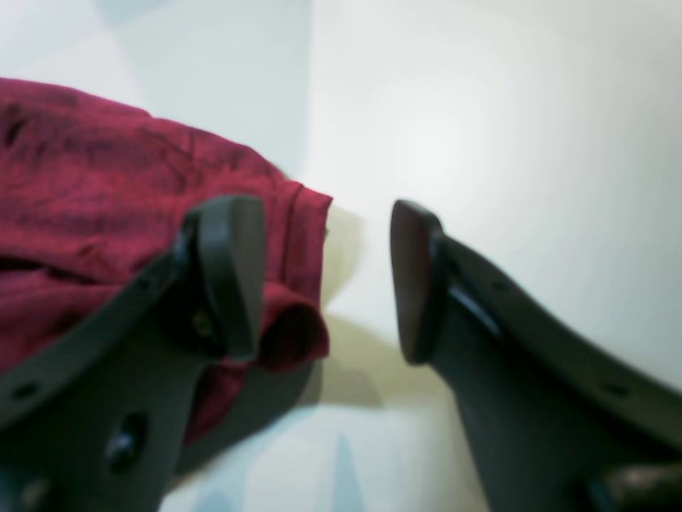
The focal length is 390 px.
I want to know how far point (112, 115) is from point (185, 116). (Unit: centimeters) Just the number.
3.8
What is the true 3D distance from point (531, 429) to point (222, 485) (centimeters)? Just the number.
12.6
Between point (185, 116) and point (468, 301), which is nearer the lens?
point (468, 301)
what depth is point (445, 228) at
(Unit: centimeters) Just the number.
22.1
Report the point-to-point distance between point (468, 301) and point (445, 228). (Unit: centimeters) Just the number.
14.8
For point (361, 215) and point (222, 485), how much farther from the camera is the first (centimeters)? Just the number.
6.7
